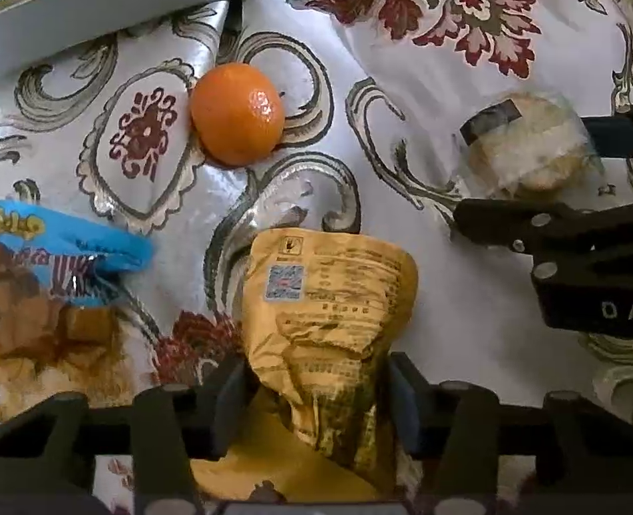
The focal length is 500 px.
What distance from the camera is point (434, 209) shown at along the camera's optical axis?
19.4 centimetres

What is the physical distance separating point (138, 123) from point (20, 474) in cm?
14.8

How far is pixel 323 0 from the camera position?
223 millimetres

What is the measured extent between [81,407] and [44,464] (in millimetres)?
22

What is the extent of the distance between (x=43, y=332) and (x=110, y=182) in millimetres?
63

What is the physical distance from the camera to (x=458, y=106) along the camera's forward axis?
0.686 feet

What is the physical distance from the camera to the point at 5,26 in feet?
0.580

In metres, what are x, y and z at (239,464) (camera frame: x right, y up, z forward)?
(-0.022, -0.058, 0.129)

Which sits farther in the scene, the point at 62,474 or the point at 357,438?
the point at 357,438

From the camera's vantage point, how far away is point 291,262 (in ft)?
0.527

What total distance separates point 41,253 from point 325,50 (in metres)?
0.143

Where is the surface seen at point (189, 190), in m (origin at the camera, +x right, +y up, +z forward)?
(-0.045, 0.023, 0.168)

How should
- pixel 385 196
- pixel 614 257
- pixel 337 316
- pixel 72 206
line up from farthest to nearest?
pixel 385 196
pixel 72 206
pixel 337 316
pixel 614 257

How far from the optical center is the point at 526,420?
8.9cm

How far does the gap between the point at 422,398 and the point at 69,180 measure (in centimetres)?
15.5

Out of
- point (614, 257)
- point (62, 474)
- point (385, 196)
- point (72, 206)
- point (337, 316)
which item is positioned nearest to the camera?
point (62, 474)

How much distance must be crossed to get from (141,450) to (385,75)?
0.610ft

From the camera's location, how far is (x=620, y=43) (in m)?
0.225

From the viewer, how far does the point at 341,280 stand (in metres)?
0.154

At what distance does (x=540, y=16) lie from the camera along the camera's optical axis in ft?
0.730

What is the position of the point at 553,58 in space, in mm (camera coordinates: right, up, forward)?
(120, 100, 214)

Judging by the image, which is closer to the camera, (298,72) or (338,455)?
(338,455)

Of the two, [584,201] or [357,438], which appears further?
[584,201]
